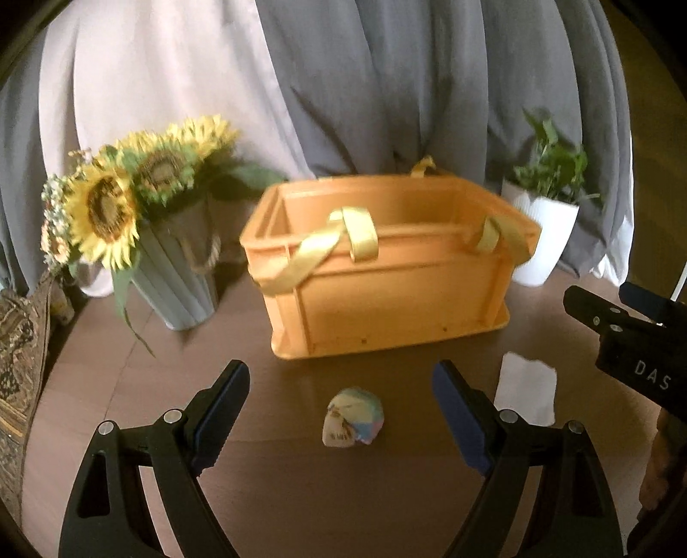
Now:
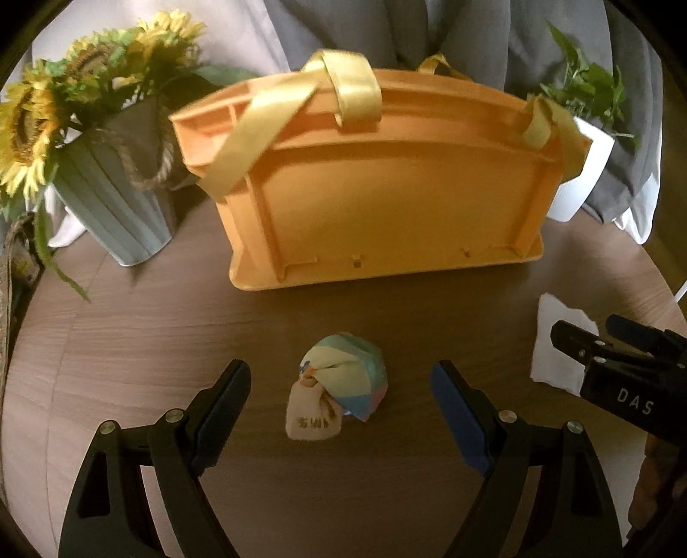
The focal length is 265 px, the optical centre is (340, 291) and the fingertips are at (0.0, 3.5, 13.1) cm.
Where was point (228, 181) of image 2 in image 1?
[280, 289]
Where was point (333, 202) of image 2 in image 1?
[347, 303]
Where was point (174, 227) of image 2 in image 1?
[216, 301]
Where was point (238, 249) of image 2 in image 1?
[279, 329]
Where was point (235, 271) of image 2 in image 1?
[277, 345]
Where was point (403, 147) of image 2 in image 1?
[393, 268]
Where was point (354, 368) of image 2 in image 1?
[362, 407]
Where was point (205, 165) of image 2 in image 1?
[267, 279]
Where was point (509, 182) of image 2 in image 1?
[473, 276]
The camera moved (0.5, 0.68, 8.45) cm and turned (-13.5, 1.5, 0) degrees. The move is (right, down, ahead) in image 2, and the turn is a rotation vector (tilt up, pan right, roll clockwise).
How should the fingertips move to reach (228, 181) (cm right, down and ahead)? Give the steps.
Same point in image 1: (280, 289)
Lens distortion: too large to triangulate
Depth ≈ 12.2 cm
Right of the camera ≈ -5.9 cm
Down from the camera ≈ -5.8 cm
From the fingertips = (right, down, depth) - fingertips = (-5.9, -5.8, 12.2) - (0.0, 3.5, 13.1) = (-5.9, -9.3, -0.9) cm
Between the fingers? no
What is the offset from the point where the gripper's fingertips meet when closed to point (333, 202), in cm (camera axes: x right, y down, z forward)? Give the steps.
Same point in image 1: (347, 303)
Lens distortion: small
With the camera's turn undone = (347, 303) rotated by (13.5, -1.5, 0) degrees = (340, 240)
Disparity in y = 240 - 202 = 38 px
Pixels from centre = 240 - 291 = -51 px
Depth = (focal length * move down - pixels from centre * move ahead) / disparity = (265 * 0.68 - (-51) * 8.45) / 38 = (180.2 - (-430.95)) / 38 = 611.15 / 38 = 16.1 cm
Right of the camera ≈ -0.4 cm
Down from the camera ≈ -5.6 cm
From the fingertips = (right, down, depth) - fingertips = (-0.4, -5.6, 16.1) - (0.0, 3.5, 13.1) = (-0.4, -9.1, 3.0) cm
Between the fingers? no
